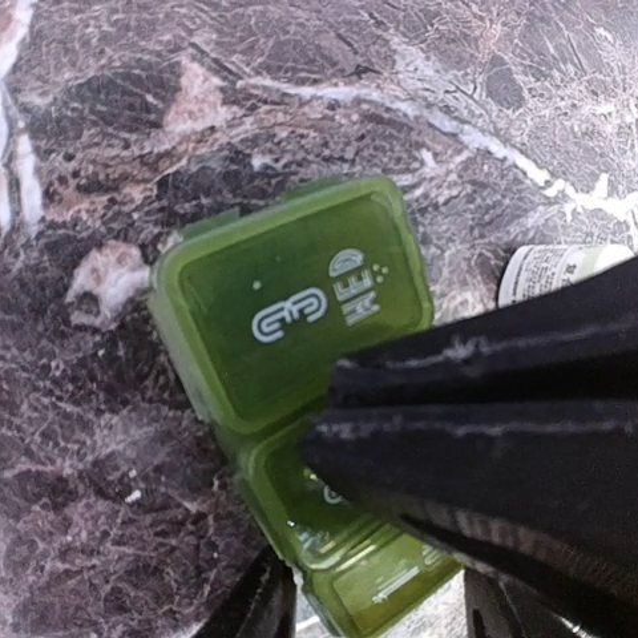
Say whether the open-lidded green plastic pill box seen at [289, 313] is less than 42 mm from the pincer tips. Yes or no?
No.

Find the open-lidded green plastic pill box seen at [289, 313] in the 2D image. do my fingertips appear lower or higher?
Lower.

